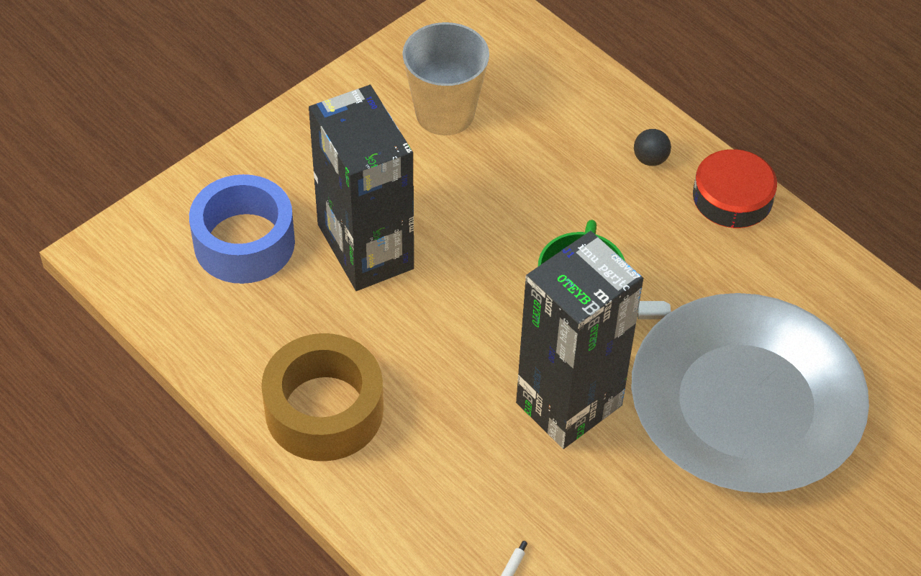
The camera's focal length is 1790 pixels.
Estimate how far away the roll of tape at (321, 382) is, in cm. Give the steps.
Real size ≈ 12.3 cm
Edges: (316, 334), (330, 460)
Size in the image = √((330 − 316)² + (460 − 334)²) = 127 px
Depth = focal length × real size / size in the image = 1790 × 12.3 / 127 = 173.4 cm
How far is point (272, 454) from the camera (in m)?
1.702
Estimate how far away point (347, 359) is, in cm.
171.5
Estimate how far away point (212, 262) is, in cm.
180.3
